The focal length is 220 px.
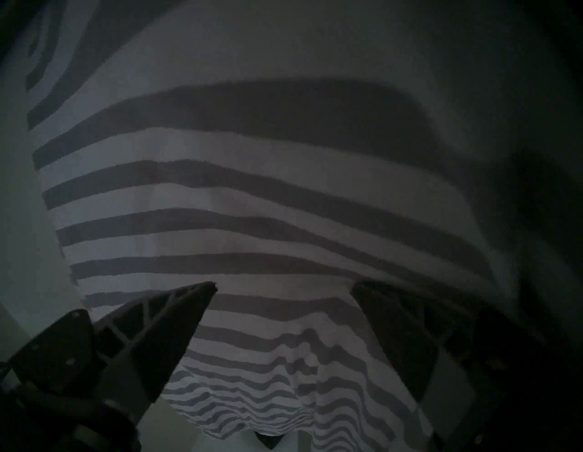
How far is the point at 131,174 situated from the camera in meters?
0.131

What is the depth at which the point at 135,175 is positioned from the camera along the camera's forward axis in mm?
131

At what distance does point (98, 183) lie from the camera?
0.451 ft

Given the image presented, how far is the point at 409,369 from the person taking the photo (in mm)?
68

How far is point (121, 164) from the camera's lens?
128mm

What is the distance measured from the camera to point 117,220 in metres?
0.151
